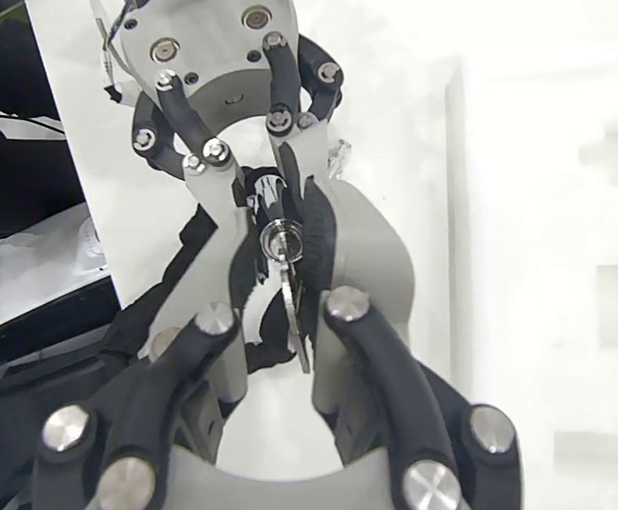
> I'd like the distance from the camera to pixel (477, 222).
It's about 24.4 centimeters away.
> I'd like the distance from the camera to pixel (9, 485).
It's about 57.4 centimeters away.
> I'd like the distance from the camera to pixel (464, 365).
It's about 25.0 centimeters away.
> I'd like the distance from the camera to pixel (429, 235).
It's about 28.8 centimeters away.
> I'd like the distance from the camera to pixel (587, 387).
It's about 23.9 centimeters away.
